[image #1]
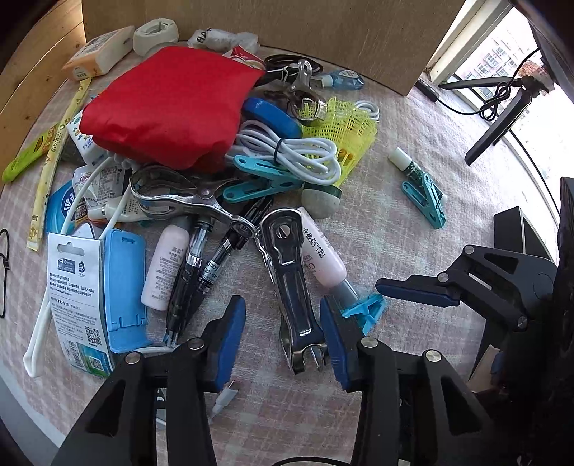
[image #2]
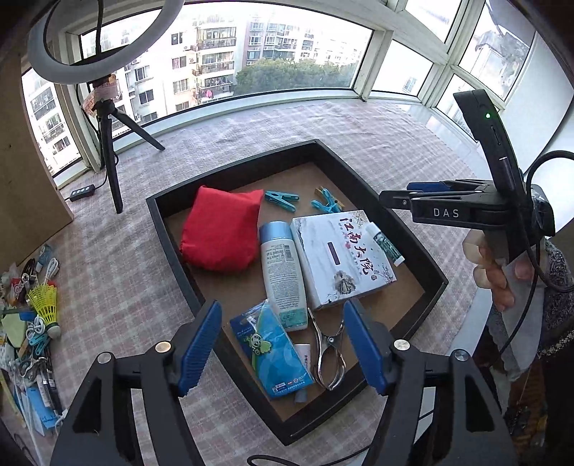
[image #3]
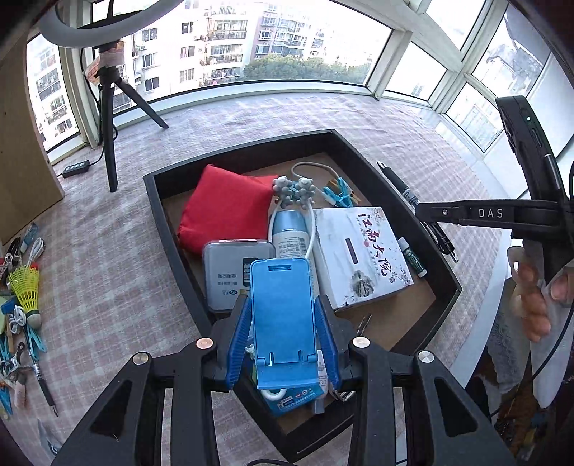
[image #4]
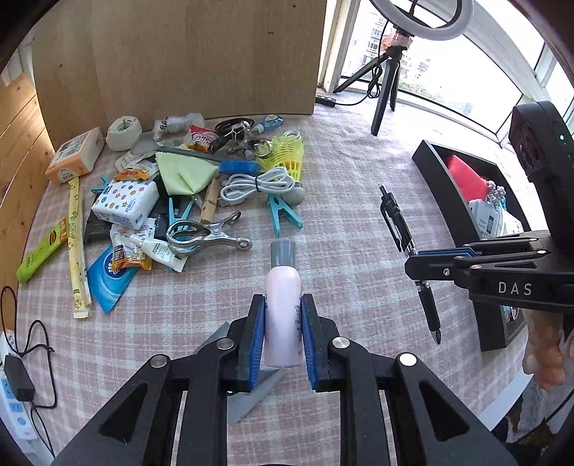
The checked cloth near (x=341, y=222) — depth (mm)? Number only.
251
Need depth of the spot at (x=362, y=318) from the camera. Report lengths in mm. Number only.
205
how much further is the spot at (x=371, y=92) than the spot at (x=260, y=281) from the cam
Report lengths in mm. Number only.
135
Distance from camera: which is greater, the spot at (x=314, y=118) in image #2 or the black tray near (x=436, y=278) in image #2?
spot at (x=314, y=118) in image #2
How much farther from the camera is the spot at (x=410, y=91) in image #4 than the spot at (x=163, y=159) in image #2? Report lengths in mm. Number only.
77
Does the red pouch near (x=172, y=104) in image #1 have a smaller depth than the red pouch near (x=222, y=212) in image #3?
Yes.
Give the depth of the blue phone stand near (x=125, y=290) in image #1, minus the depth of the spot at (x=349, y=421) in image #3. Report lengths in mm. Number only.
-36
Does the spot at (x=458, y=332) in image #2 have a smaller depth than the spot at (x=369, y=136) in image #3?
Yes.
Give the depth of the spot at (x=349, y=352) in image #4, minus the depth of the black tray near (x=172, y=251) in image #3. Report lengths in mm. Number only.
-120
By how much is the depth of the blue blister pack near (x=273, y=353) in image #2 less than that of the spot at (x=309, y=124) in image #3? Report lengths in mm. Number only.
207
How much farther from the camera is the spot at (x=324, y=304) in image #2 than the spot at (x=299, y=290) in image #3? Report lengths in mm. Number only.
119
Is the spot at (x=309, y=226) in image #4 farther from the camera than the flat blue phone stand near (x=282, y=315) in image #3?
Yes.
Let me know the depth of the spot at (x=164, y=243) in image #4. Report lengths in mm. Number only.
199
